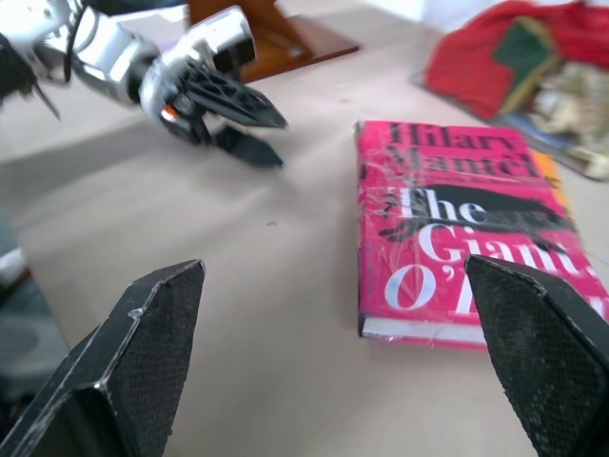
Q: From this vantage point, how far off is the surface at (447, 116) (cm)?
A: Approximately 49.3 centimeters.
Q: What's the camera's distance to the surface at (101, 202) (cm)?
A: 34.8 centimeters from the camera.
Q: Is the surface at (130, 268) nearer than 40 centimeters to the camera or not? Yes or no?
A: yes
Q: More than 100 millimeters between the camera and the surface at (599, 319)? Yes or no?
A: no
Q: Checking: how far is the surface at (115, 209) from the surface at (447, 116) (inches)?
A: I get 16.4 inches.
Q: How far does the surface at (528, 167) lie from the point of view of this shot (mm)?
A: 332 millimeters or so.
